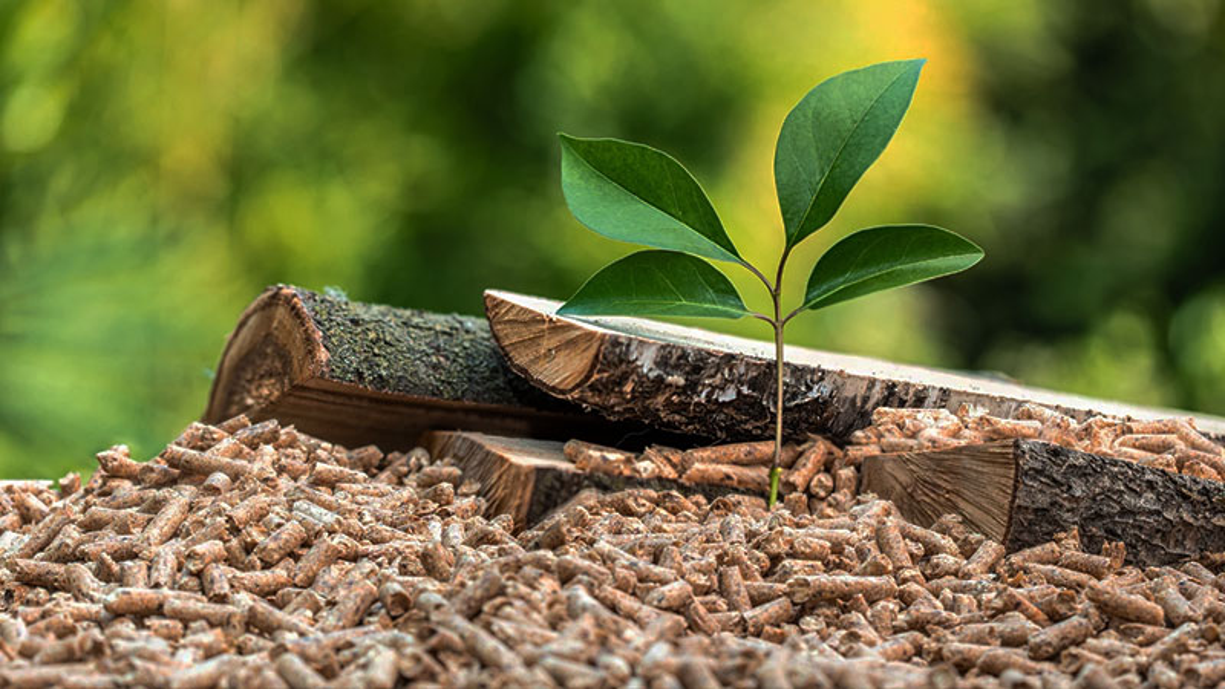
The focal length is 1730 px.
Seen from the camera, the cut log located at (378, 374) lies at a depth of 557 millimeters.
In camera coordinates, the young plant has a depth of 515 millimeters.
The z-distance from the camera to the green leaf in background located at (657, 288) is 514 millimeters.
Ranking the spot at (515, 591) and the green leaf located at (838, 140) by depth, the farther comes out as the green leaf located at (838, 140).
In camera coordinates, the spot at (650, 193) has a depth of 516 millimeters.
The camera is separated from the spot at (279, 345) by 571 millimeters.
